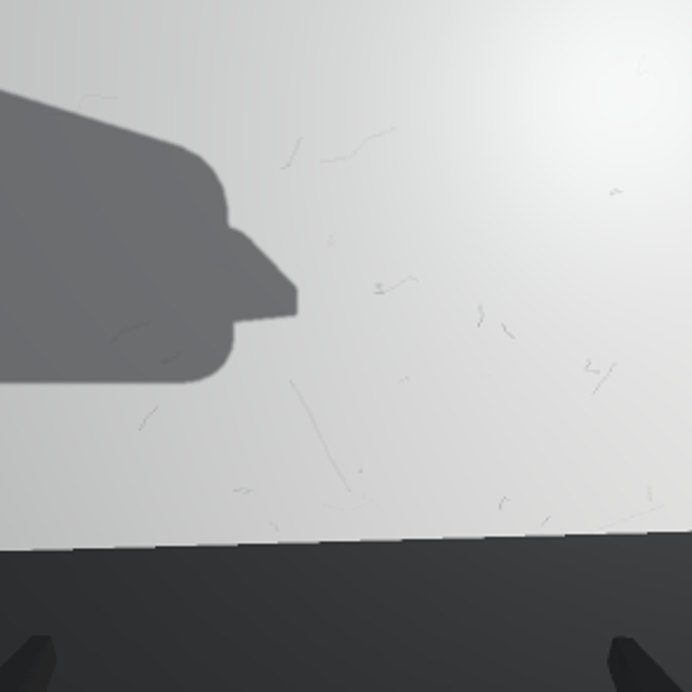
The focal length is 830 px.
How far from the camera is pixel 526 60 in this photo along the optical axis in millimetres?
198

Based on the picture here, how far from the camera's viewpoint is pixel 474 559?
0.858 feet

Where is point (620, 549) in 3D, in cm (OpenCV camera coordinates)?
(8.8, 6.6, 26.1)

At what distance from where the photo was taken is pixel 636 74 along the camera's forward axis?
0.199m

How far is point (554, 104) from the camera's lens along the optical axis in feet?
0.662

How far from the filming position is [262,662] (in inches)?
11.04

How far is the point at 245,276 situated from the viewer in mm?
218

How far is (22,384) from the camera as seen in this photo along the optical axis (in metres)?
0.230

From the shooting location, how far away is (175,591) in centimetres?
26.5

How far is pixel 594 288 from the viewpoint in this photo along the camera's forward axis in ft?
0.727
